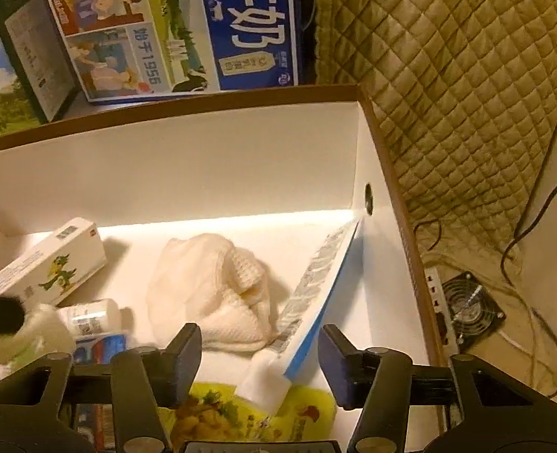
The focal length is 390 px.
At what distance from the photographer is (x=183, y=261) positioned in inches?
10.30

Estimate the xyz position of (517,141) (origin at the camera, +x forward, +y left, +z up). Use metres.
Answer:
(0.514, -0.364, 0.130)

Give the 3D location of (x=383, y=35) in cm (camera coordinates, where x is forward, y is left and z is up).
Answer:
(41.5, -12.5, 22.3)

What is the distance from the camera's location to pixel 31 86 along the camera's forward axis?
1.227ft

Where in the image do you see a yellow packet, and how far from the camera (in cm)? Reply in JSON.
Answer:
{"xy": [238, 411], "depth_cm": 21.2}

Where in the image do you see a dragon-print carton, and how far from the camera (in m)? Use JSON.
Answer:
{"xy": [48, 263], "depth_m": 0.244}

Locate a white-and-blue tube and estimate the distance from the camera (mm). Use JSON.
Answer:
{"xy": [313, 311], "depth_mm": 230}

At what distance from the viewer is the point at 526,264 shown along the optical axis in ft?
2.07

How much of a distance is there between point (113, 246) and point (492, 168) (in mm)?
544

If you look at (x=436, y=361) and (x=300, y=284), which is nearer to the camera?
(x=436, y=361)

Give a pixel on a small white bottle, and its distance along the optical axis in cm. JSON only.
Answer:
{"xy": [91, 314], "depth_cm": 24.5}

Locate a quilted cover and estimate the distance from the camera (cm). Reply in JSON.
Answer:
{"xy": [445, 47], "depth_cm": 42.6}

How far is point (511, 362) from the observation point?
0.53m

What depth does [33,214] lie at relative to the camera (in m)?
0.31

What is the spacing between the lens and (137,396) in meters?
0.07

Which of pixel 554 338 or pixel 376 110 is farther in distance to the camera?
pixel 554 338

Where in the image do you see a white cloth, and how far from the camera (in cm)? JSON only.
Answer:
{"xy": [207, 289], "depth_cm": 22.4}

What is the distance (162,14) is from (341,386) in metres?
0.39

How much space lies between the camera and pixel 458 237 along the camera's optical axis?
653 millimetres

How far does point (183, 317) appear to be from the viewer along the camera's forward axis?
0.24 meters

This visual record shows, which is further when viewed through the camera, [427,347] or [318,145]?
[318,145]

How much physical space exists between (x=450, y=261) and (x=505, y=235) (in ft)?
0.42

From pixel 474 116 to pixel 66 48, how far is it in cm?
54.1
